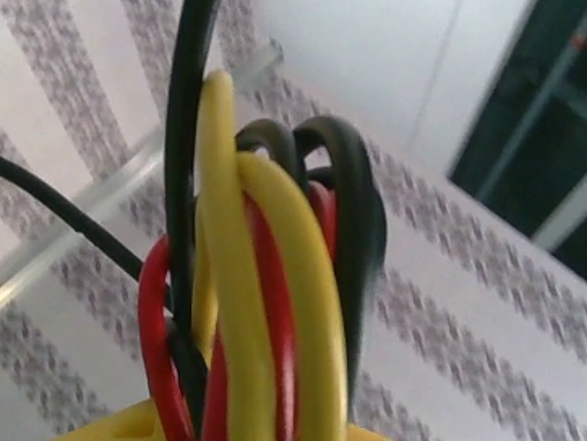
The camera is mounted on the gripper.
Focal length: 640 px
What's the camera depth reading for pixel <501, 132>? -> ~2.82 meters.
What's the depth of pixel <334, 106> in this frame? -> ~1.01 meters.
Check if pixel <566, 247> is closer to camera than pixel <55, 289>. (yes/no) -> No.
